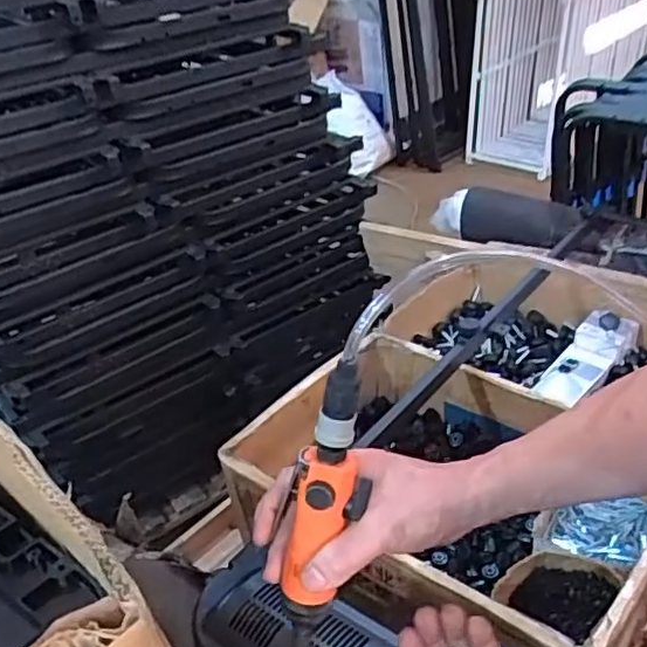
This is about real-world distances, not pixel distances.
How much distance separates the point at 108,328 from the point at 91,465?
0.345 metres

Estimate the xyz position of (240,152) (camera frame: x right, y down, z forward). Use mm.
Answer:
(-181, -379, 1640)

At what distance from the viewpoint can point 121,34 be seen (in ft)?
4.843

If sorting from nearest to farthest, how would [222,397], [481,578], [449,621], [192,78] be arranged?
[449,621] → [481,578] → [192,78] → [222,397]

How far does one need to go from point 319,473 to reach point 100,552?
15.4 cm

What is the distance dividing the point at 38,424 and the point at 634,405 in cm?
135.5

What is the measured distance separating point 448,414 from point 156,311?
0.802m

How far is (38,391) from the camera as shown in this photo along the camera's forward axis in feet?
4.894

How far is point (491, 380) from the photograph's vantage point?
956 millimetres

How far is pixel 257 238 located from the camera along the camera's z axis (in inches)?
68.55

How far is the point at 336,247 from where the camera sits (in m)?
1.934

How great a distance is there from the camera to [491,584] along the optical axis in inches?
31.98

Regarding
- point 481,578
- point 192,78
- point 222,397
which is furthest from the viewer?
point 222,397

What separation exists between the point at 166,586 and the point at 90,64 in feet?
3.626

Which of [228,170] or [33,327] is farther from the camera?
[228,170]

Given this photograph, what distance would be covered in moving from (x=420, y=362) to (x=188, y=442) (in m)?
0.928

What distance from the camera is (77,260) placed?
1.489 metres

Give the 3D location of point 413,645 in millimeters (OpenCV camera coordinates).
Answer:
(67, 243, 491)

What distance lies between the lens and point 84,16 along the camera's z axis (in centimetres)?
143.0

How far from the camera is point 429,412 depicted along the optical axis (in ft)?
3.407

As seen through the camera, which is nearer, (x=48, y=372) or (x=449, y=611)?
(x=449, y=611)

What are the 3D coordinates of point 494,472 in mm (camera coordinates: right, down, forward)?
(119, 104, 463)

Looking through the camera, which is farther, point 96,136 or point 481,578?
point 96,136
